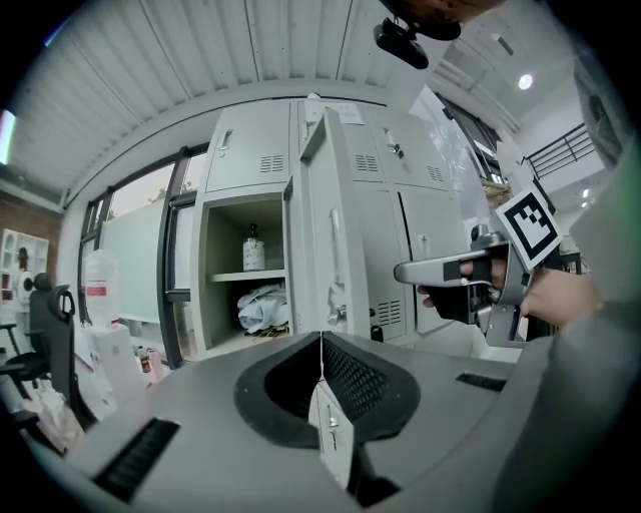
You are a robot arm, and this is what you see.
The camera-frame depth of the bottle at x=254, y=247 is 47 centimeters.
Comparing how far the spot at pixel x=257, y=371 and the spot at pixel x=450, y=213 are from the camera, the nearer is the spot at pixel x=257, y=371.
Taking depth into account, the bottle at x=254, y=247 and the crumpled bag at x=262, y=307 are 19 centimeters apart.
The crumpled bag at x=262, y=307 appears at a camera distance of 45 centimeters.
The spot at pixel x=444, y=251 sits 41 centimeters from the camera.
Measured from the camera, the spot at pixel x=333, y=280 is 19 centimeters away.
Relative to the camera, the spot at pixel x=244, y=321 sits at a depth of 47 centimeters.
